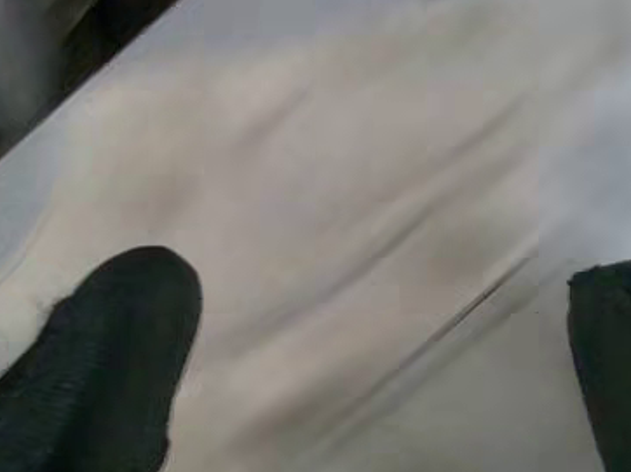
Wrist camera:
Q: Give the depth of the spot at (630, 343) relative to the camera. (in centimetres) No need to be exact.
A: 8 cm
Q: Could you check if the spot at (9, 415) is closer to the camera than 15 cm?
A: Yes
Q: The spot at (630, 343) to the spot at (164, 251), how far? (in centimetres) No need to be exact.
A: 6 cm
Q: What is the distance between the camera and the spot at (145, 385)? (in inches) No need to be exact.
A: 3 in
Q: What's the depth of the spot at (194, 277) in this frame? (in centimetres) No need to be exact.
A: 11 cm
